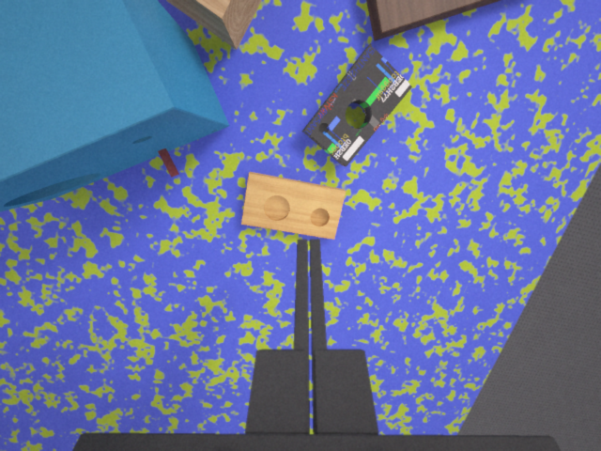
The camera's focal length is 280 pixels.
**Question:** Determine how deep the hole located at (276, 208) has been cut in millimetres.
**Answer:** 4

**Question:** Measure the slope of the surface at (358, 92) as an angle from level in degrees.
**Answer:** 0

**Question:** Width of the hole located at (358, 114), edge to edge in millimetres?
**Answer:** 18

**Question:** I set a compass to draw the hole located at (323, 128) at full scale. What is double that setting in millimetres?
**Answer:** 7

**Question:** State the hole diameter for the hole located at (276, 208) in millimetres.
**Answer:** 19

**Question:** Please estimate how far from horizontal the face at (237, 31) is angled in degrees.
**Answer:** 90

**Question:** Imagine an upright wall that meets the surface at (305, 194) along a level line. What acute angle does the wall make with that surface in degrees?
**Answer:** 90

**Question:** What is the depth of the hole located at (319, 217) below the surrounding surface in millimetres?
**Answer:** 6

